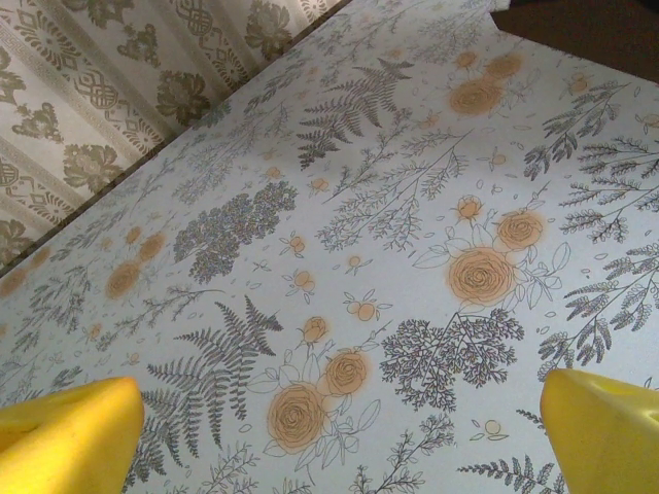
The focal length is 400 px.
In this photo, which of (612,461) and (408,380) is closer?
(612,461)

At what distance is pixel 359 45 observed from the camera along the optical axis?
1.498 ft

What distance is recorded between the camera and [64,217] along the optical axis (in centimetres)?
50.7

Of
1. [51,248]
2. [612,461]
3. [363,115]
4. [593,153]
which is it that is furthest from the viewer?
[51,248]

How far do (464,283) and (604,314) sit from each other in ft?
0.254

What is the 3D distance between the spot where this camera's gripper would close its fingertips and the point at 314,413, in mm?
171

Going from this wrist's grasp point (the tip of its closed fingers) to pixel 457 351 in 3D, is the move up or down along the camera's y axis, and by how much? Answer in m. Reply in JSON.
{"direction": "down", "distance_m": 0.027}

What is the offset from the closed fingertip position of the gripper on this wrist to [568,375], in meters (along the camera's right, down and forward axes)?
(0.049, -0.007, -0.009)

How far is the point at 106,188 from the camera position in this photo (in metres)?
0.513

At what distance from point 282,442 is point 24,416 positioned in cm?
19.7

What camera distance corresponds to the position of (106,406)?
0.270 ft

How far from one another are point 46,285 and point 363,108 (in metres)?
0.389

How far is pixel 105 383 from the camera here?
0.282ft

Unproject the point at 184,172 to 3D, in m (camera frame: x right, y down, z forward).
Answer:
(-0.167, -0.085, 0.449)

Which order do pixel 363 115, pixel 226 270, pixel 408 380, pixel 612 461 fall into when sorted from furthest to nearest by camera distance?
pixel 363 115 > pixel 226 270 > pixel 408 380 > pixel 612 461

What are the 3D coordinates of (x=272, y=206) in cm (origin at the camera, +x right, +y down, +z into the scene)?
(-5.5, -3.8, 36.6)

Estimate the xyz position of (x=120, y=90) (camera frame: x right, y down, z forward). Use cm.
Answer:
(-24.7, -18.4, 46.3)

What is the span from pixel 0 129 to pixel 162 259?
24.0 centimetres

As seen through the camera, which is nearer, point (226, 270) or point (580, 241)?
point (580, 241)

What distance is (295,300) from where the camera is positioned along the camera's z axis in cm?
30.1

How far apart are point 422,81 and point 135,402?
1.221 feet

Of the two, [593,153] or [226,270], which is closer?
[593,153]

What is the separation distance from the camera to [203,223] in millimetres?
390

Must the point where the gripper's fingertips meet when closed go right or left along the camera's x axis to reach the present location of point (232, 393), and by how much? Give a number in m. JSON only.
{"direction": "left", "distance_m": 0.072}

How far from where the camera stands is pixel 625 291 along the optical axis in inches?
8.70

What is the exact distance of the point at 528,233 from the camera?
261 mm

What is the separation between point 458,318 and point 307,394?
108mm
